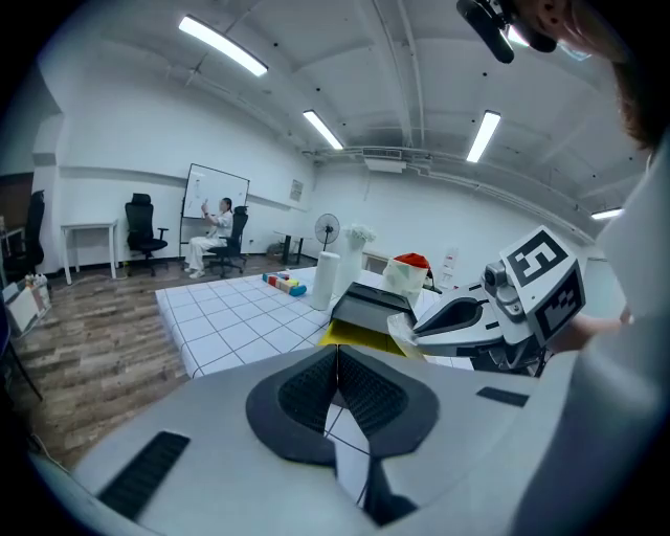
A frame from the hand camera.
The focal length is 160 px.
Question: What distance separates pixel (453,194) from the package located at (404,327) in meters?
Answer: 4.40

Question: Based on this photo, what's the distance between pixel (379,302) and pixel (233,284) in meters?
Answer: 0.49

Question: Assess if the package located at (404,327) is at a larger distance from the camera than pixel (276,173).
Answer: no

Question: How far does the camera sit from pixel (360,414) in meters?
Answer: 0.07

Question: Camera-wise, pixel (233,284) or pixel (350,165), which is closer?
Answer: pixel (233,284)

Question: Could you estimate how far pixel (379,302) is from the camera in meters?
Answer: 0.45

